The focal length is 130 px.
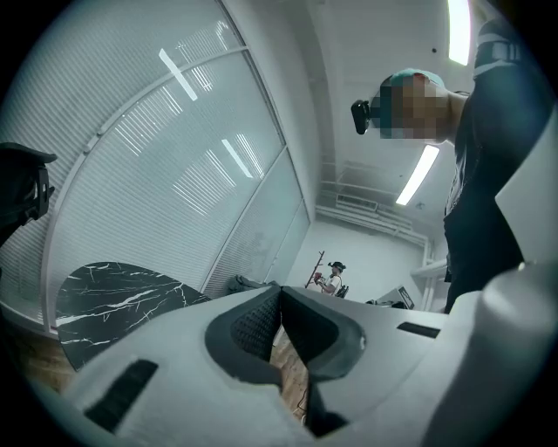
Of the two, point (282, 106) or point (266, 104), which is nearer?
point (266, 104)

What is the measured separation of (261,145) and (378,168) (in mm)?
2210

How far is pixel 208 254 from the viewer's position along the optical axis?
95.0cm

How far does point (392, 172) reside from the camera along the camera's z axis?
1.91 metres

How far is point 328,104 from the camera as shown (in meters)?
1.59

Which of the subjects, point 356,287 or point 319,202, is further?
point 319,202

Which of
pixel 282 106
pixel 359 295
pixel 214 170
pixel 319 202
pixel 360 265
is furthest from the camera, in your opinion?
pixel 319 202

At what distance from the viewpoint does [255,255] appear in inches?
58.76

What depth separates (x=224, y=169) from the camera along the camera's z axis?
0.89 meters

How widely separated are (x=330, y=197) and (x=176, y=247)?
10.150 ft

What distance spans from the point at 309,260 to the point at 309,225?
2.662ft

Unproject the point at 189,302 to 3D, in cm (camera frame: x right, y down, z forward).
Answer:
(-46.8, 41.7, 54.3)

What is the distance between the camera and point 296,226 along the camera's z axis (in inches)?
92.60

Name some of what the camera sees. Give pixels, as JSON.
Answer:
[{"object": "table", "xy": [114, 298]}]

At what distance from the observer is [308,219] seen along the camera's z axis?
2.83 meters

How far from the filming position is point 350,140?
6.198 feet

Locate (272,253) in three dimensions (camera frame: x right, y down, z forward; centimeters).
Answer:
(-10.3, 44.0, 181.8)

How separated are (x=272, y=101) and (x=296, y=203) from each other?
4.730 ft
